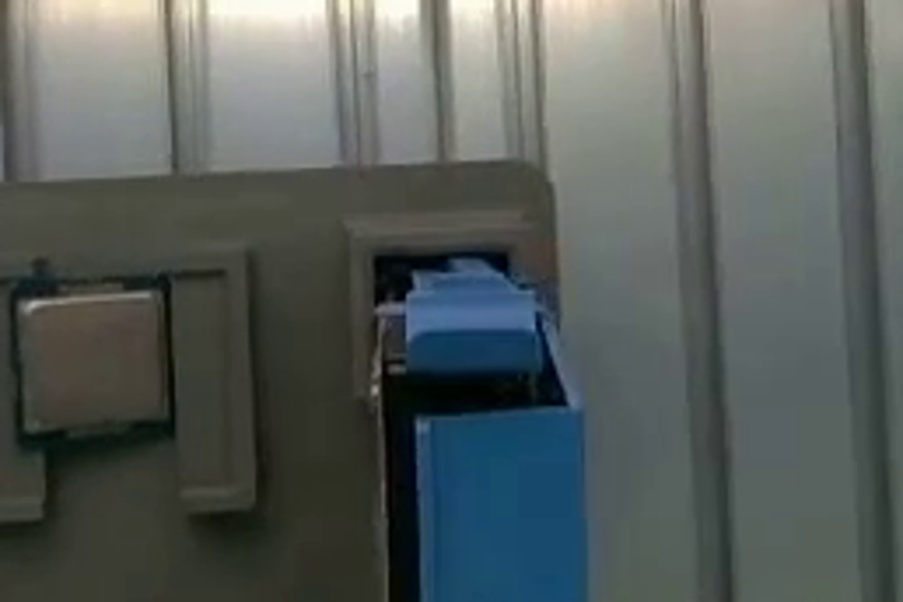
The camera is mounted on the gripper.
- true width of the processor chip at (85, 362) (inches): 1.3
- depth reading for the processor chip at (85, 362) (inches): 12.1
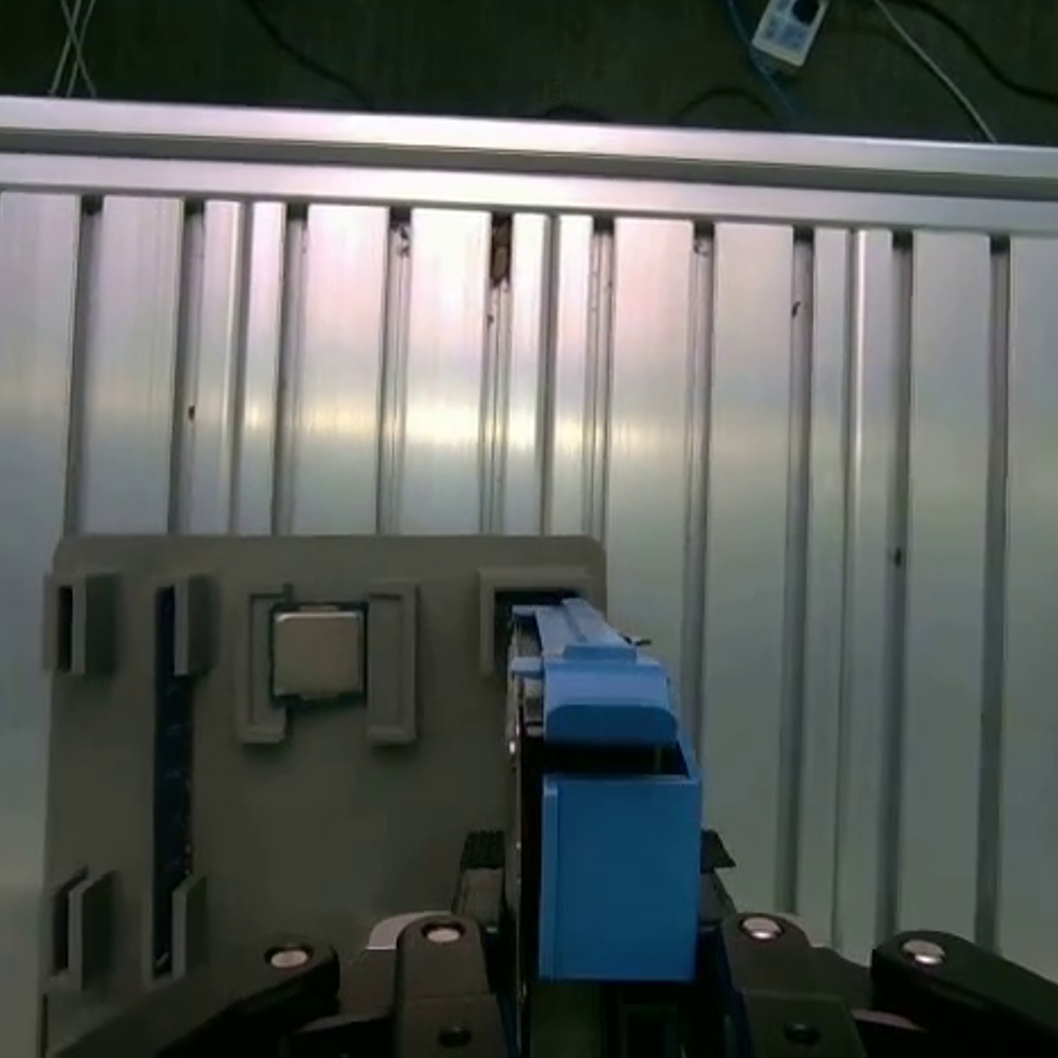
- depth reading for the holder at (372, 855) (inches): 13.1
